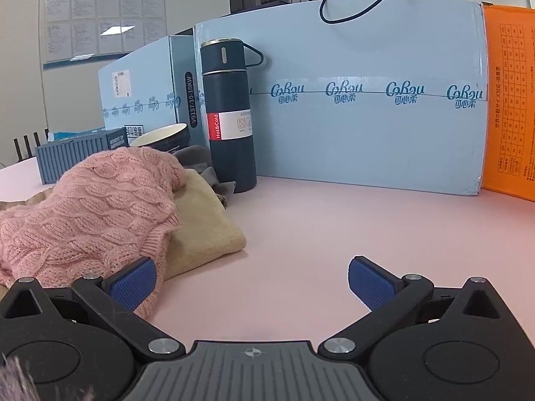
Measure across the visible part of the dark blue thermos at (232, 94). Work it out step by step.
Real span ≈ 20.4 cm
Endpoints: (232, 38), (232, 181)
Apparent span = 181 - 38 = 143 px
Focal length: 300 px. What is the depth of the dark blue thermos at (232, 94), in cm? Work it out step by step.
Depth = focal length · real span / apparent span = 300 · 20.4 / 143 = 42.8 cm
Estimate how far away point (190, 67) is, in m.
0.55
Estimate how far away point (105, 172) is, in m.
0.26
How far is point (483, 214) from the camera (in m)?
0.30
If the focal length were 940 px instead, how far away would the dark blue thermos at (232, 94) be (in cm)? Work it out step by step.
Depth = focal length · real span / apparent span = 940 · 20.4 / 143 = 134.1 cm
